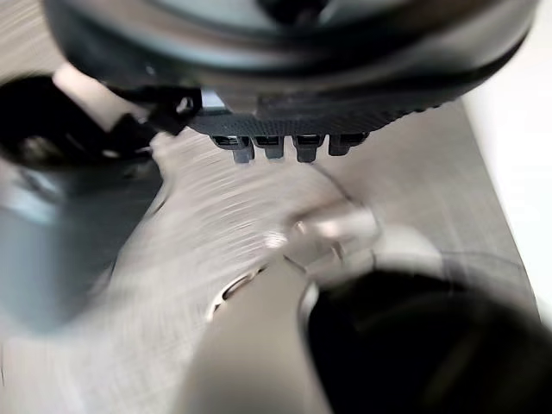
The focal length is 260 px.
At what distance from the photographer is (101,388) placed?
65.8 centimetres

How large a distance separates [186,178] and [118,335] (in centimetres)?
42.9

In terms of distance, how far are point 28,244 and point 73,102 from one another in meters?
0.069

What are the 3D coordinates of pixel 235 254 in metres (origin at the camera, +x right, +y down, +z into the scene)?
(-0.108, 0.103, 0.623)

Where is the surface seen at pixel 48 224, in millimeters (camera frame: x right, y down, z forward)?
(-103, 6, 116)

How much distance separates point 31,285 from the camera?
5.13 inches

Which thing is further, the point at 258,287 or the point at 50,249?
the point at 258,287

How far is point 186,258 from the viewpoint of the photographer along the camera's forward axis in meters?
0.638

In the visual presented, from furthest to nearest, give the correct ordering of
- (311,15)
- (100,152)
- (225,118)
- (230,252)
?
(230,252) > (100,152) > (225,118) > (311,15)

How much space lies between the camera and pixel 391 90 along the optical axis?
0.050 metres

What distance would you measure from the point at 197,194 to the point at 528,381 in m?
0.612

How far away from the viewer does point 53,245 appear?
0.122 m

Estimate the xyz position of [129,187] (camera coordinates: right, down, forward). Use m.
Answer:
(-0.071, -0.011, 0.124)

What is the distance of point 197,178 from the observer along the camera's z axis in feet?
2.065

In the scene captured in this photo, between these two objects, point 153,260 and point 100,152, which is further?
point 153,260

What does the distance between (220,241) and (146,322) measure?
276mm

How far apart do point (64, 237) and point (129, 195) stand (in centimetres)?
3.5

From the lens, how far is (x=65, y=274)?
0.137 m

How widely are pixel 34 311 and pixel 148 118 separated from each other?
15.3cm

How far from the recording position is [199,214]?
63.2cm

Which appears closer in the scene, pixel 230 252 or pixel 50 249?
pixel 50 249

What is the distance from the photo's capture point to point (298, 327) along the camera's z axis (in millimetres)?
156

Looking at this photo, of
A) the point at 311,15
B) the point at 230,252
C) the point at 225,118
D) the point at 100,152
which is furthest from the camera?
the point at 230,252
